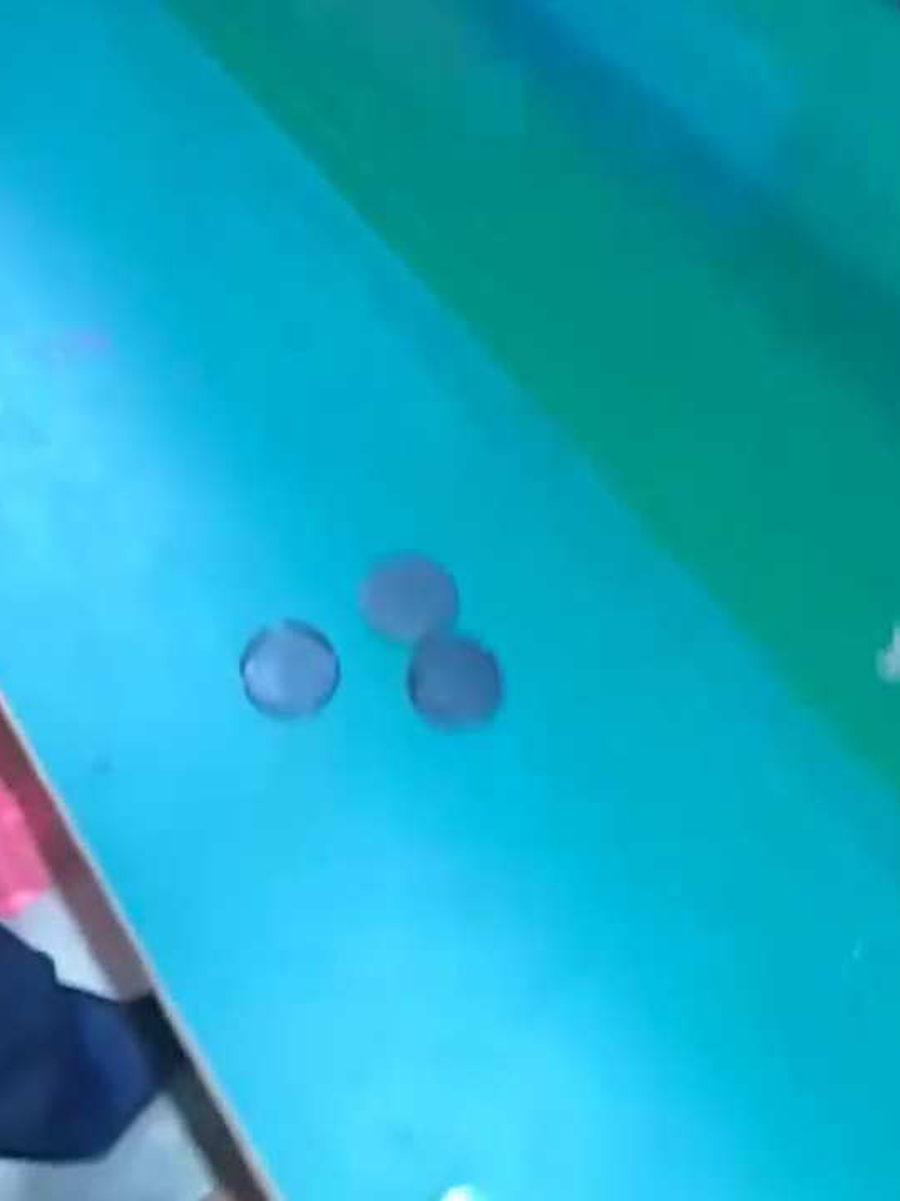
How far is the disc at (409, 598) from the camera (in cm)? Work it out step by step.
Edge pixels: (359, 598), (459, 598)
Actual size ≈ 5.3 cm
Apparent size = 459 - 359 = 100 px
Focal length ≈ 1100 px
Distance = focal length × actual size / apparent size = 1100 × 5.3 / 100 = 58.3 cm
